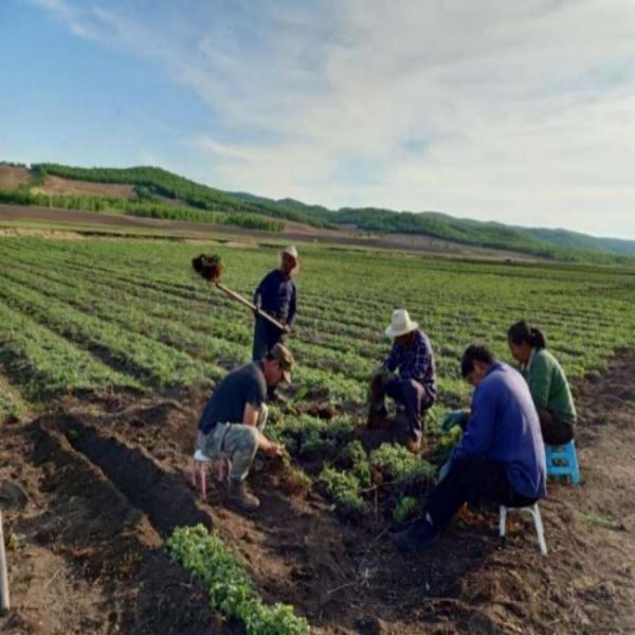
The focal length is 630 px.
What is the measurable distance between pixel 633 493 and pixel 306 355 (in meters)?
6.95

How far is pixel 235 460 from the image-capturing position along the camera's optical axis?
18.6ft

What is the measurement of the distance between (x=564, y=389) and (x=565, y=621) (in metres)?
2.36

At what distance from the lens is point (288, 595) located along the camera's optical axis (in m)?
4.34

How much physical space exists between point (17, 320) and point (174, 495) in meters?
9.94

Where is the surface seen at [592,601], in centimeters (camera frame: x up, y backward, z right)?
(-204, -451, 198)

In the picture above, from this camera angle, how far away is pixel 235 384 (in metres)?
5.57

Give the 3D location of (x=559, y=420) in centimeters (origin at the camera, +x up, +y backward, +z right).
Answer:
(-99, -604, 233)

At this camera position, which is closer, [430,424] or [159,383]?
[430,424]

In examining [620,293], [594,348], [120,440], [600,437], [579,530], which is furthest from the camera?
[620,293]

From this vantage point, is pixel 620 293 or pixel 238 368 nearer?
pixel 238 368

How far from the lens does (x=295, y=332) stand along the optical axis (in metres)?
15.1

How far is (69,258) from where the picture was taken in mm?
31516

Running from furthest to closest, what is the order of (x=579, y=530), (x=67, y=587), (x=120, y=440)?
(x=120, y=440) → (x=579, y=530) → (x=67, y=587)

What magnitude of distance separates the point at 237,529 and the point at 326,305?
15728 millimetres

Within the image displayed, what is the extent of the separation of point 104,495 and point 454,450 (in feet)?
10.3

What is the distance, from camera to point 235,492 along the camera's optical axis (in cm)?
574

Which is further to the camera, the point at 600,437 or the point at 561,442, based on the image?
the point at 600,437

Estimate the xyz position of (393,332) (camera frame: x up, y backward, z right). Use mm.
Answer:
(-169, -6895, 832)

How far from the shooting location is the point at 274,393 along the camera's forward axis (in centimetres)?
880

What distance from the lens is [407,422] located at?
24.3 ft

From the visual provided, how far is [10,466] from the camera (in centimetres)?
644

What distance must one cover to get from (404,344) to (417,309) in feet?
46.9
